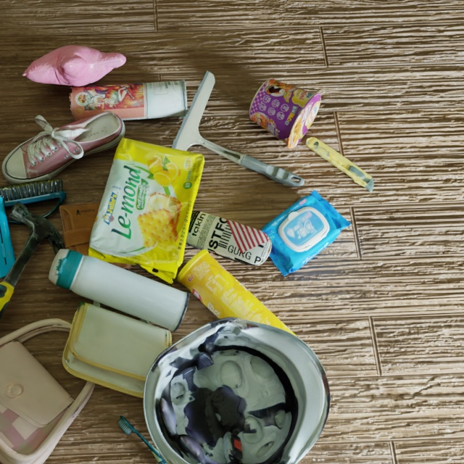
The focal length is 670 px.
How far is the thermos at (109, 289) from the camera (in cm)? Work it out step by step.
Edges: (52, 262), (184, 314)
Real span across the line of sight ≈ 22.9 cm
Span in the image = √((184 - 52)² + (314 - 262)²) = 142 px
Distance = focal length · real span / span in the image = 670 · 22.9 / 142 = 108.0 cm
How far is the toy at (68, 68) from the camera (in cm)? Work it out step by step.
Edges: (23, 75), (126, 59)
Real span across the line of sight ≈ 19.2 cm
Span in the image = √((126 - 23)² + (75 - 59)²) = 104 px
Distance = focal length · real span / span in the image = 670 · 19.2 / 104 = 123.7 cm
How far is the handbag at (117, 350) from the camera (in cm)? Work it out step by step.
Edges: (75, 312), (170, 345)
Real span across the line of sight ≈ 16.3 cm
Span in the image = √((170 - 75)² + (345 - 312)²) = 101 px
Distance = focal length · real span / span in the image = 670 · 16.3 / 101 = 108.1 cm
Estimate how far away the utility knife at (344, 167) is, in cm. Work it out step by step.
Edges: (307, 138), (373, 187)
Real span across the line of sight ≈ 15.2 cm
Span in the image = √((373 - 307)² + (187 - 138)²) = 82 px
Distance = focal length · real span / span in the image = 670 · 15.2 / 82 = 124.2 cm
